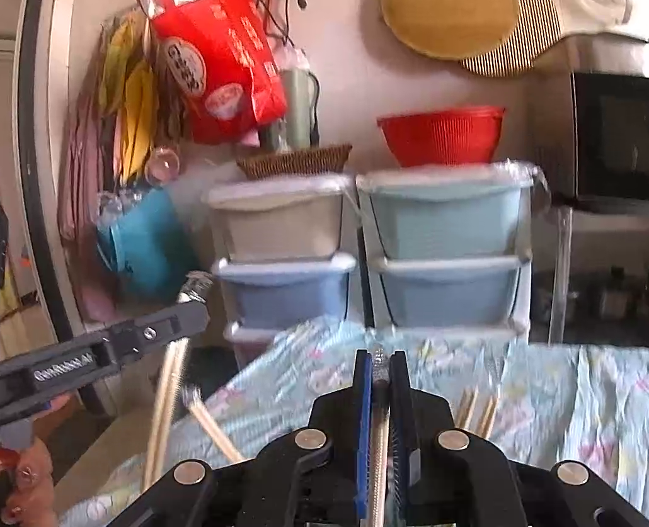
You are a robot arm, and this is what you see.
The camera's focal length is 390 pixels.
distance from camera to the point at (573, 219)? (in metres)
0.608 metres
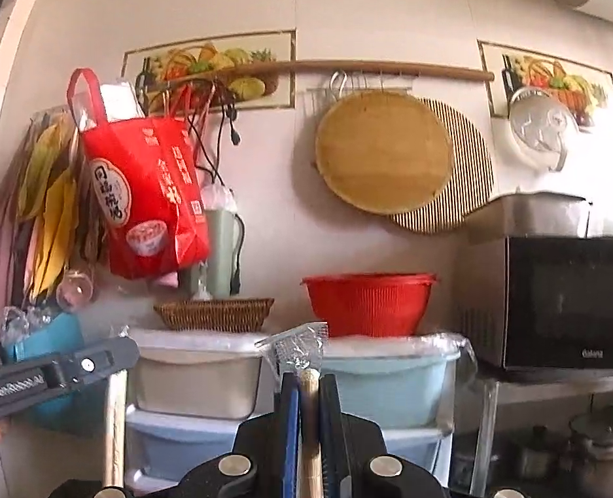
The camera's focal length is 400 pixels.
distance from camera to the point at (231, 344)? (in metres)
0.733 metres
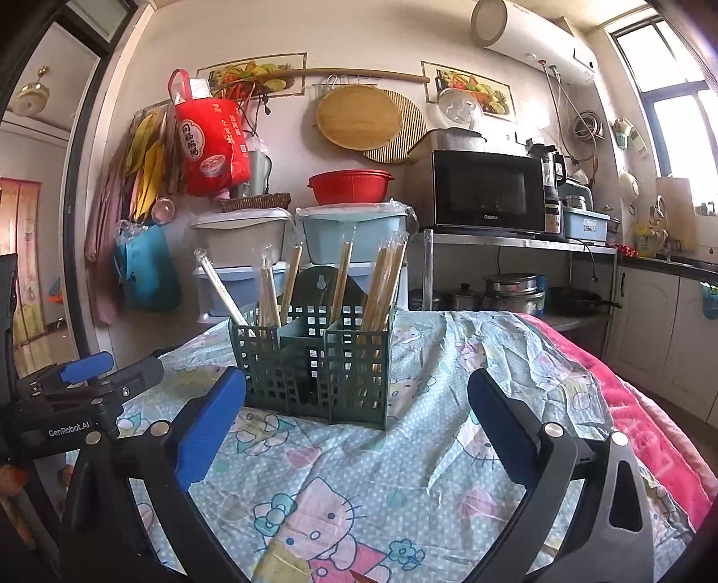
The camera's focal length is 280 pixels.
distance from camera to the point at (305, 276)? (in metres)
0.331 metres
